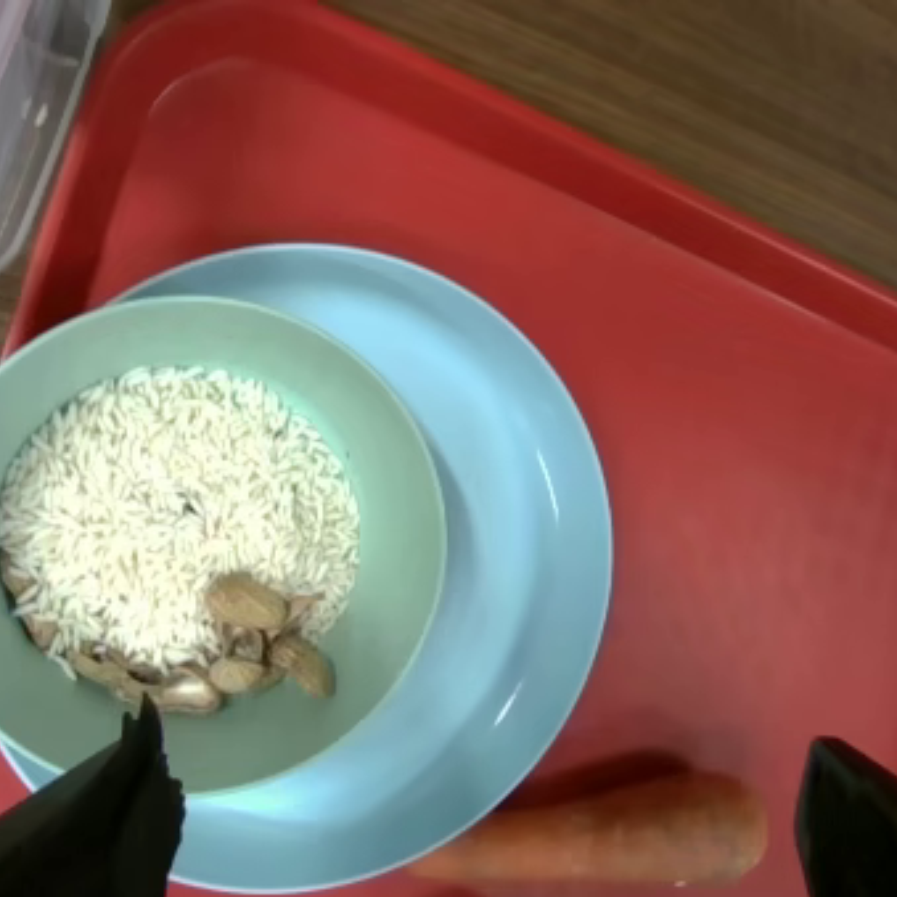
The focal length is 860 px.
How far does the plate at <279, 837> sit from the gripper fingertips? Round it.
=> Approx. 0.19 metres.
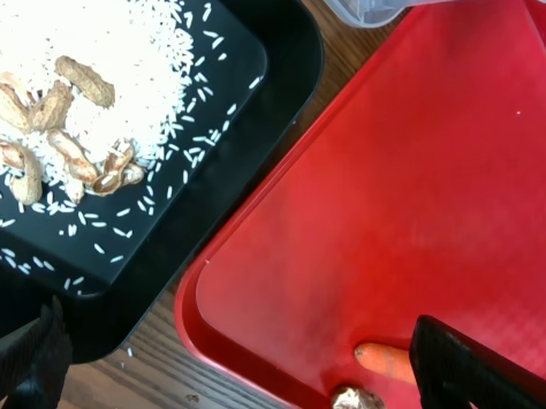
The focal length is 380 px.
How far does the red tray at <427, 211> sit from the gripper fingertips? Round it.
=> Approx. 0.20 metres.
